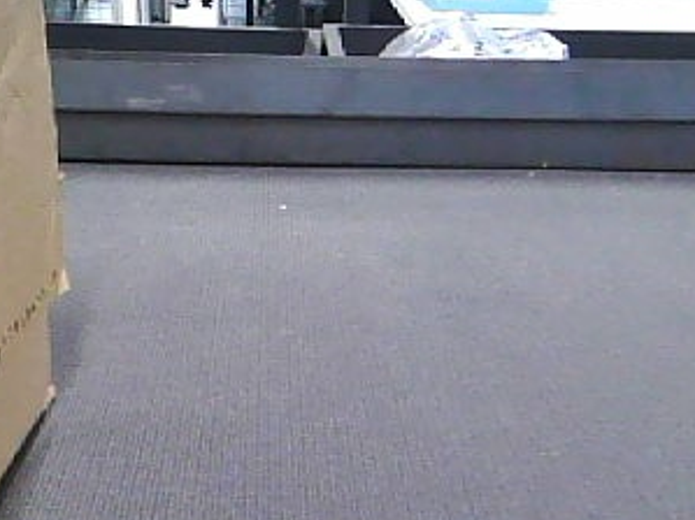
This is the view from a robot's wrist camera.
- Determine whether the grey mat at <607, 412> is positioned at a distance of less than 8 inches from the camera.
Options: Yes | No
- No
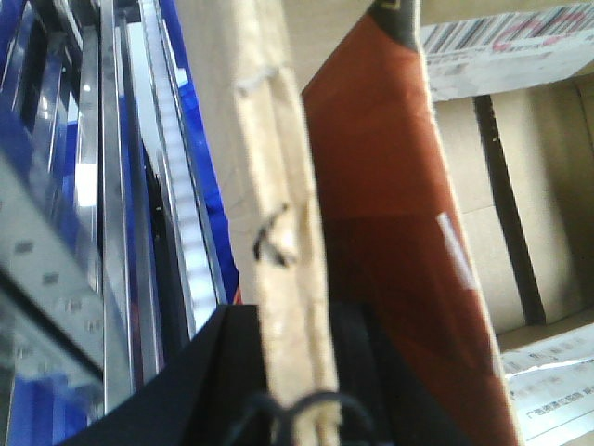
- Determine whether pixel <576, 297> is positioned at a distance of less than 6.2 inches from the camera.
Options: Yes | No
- No
